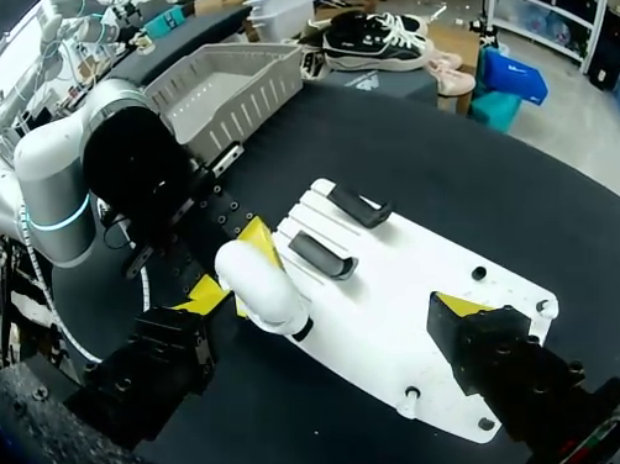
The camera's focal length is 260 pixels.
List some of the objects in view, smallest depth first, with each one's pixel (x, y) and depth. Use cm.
1. black handle: [304, 244]; 23.0 cm
2. black handle: [351, 203]; 25.0 cm
3. gray plastic basket: [214, 98]; 48.1 cm
4. black sneaker: [362, 43]; 56.2 cm

